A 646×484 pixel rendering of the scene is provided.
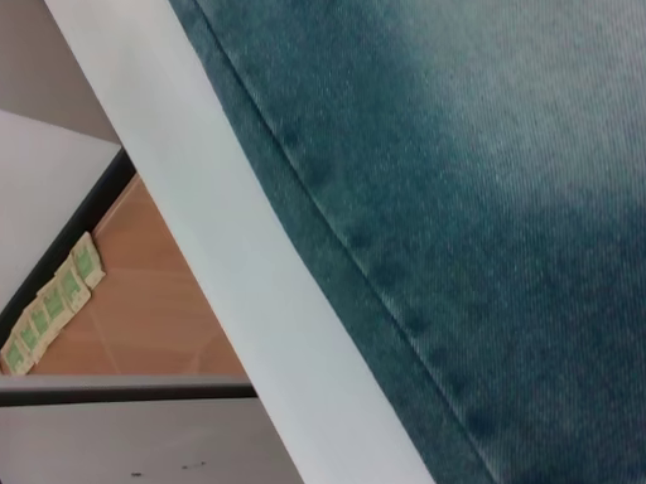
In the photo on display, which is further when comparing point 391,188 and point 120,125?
point 120,125

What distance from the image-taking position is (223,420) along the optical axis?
60.1cm

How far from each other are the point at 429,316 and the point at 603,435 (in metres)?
0.058

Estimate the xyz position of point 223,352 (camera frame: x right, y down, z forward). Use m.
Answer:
(-0.168, 0.187, 1.297)

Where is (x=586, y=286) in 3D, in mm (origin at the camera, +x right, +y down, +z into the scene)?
(70, 12, 204)

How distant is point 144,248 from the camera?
145.2 centimetres

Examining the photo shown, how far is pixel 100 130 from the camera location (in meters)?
1.444

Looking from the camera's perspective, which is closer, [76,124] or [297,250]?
[297,250]

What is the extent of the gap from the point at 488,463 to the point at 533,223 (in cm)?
6.7

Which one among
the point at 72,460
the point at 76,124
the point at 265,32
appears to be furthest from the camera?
the point at 76,124

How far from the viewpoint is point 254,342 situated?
0.274m

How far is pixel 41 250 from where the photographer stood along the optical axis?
1.556 meters

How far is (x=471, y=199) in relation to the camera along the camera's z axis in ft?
0.745

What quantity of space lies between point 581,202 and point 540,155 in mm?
18

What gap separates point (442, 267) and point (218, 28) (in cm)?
14.0

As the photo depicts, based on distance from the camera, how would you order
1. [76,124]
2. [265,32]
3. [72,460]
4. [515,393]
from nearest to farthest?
[515,393], [265,32], [72,460], [76,124]

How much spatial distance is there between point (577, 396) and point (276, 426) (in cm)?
10.6

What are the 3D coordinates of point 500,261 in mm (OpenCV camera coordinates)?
(51, 6, 219)

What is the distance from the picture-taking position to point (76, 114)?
143.3 cm

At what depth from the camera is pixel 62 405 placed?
51.3cm

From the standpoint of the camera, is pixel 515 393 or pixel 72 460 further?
pixel 72 460

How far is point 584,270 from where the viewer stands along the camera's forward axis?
8.05 inches

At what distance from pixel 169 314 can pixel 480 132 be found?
121.9cm
